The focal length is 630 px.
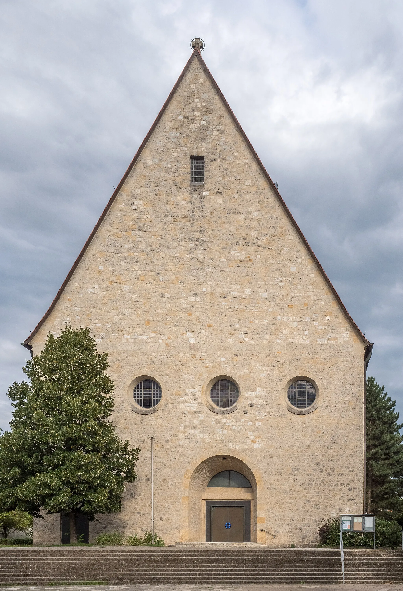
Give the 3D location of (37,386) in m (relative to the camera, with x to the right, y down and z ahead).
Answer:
(-6.01, 3.35, 23.16)

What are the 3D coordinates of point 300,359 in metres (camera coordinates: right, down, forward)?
(4.02, 2.61, 25.78)

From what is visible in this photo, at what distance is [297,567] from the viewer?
64.1ft

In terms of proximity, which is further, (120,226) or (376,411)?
(376,411)

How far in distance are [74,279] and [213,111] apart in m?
9.60

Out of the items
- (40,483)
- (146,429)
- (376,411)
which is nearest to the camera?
(40,483)

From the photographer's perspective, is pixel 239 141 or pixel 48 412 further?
pixel 239 141

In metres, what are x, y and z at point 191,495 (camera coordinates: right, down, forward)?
(-0.41, 7.94, 25.16)

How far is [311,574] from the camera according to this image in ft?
62.8

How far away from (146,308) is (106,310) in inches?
65.5

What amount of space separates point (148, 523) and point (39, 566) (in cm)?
617

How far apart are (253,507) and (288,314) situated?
7.98m

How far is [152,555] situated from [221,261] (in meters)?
12.0

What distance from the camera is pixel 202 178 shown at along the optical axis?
27.5m

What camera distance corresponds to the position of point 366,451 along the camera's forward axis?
132 feet

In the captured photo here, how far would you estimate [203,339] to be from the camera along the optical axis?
26.2 m

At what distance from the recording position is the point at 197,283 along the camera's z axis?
26.6 m

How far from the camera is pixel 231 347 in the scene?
26047 mm

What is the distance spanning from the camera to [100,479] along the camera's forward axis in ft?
72.6

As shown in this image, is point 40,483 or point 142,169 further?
point 142,169

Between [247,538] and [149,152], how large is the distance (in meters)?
16.8

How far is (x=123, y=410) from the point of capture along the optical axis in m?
25.8

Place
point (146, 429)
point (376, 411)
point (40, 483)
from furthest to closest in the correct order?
point (376, 411) > point (146, 429) > point (40, 483)
